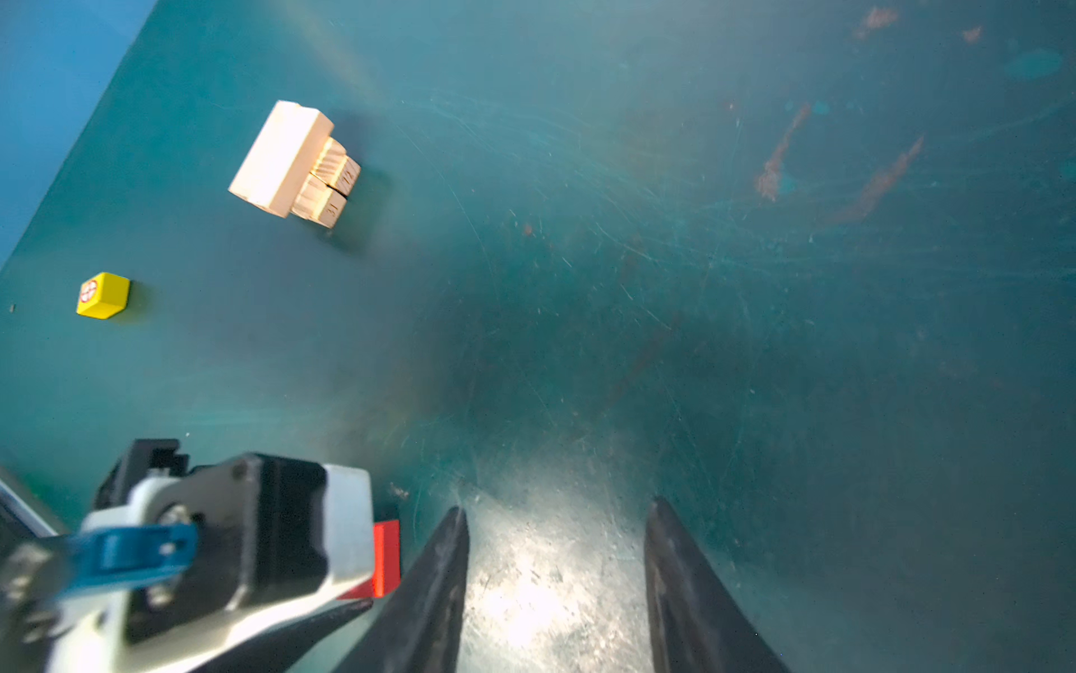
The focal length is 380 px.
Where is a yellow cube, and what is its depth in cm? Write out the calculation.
Position in the image: (104, 296)
Opposite edges: (99, 318), (108, 273)
Span in the image = √((108 - 99)² + (318 - 273)²) = 46 px
Physical span ≈ 4.0 cm
Depth = focal length · physical span / span in the image = 380 · 4.0 / 46 = 33.0 cm
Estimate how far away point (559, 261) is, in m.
0.22
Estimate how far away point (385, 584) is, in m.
0.19
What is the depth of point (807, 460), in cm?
16.1
